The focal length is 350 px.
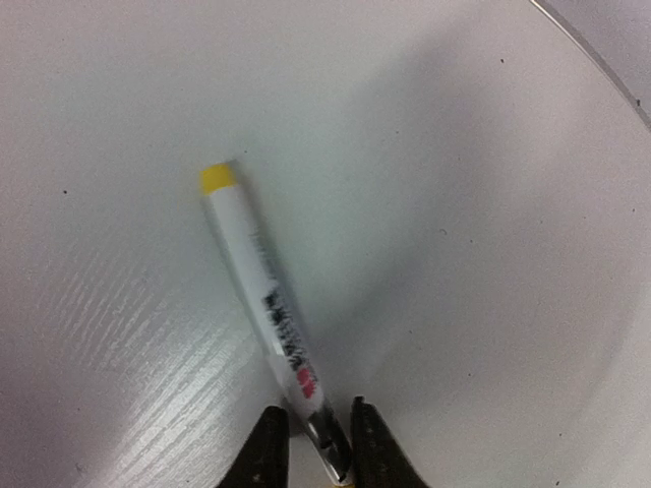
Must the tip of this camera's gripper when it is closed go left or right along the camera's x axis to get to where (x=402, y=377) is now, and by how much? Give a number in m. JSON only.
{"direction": "right", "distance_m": 0.023}

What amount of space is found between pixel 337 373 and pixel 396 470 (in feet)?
0.129

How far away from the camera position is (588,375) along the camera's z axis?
4.04 inches

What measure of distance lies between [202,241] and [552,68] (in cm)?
15.1

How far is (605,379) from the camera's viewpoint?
0.103 m

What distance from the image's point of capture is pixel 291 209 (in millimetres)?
101

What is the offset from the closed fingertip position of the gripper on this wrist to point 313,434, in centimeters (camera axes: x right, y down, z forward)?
(-0.3, 0.1, -0.6)

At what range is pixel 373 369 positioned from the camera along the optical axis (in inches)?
3.88

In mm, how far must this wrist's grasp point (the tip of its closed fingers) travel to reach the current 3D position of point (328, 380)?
12

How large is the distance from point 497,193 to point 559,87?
0.063m

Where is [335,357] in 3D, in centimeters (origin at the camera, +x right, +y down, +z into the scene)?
(0.5, 3.2, 9.8)

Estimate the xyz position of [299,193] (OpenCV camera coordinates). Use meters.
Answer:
(-0.005, -0.015, 0.101)

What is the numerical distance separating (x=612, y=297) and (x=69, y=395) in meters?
0.207

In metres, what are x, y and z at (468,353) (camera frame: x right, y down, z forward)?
(0.048, 0.034, 0.100)

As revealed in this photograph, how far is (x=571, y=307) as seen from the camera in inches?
4.09

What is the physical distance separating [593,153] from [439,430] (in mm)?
123

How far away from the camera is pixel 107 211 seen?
0.097m

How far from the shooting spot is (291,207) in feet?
0.330

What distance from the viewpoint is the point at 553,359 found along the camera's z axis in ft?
0.335

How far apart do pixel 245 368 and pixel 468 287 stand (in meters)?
0.072

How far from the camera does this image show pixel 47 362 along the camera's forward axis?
0.092 meters

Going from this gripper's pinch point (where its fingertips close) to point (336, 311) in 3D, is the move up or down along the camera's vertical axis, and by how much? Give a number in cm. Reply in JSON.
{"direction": "up", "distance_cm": 3.2}
